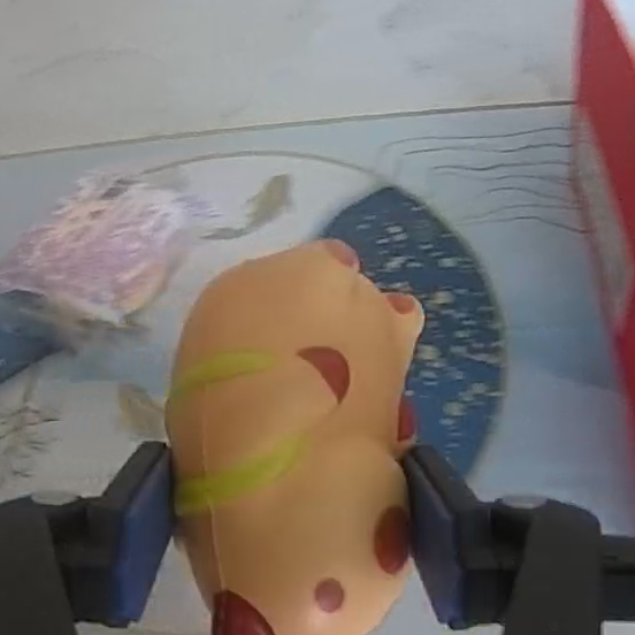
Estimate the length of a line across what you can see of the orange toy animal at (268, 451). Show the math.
Physical size ≈ 3.6 cm
Opposite edges: (172, 446), (397, 459)
Size in pixels = √((397 - 172)² + (459 - 446)²) = 225 px
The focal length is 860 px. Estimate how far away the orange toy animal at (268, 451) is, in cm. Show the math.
Depth = focal length · physical size / size in pixels = 860 · 3.6 / 225 = 13.8 cm
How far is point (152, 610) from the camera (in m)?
0.279
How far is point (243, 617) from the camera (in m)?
0.121
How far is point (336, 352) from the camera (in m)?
0.138
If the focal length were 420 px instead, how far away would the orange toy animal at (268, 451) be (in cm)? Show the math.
Depth = focal length · physical size / size in pixels = 420 · 3.6 / 225 = 6.7 cm
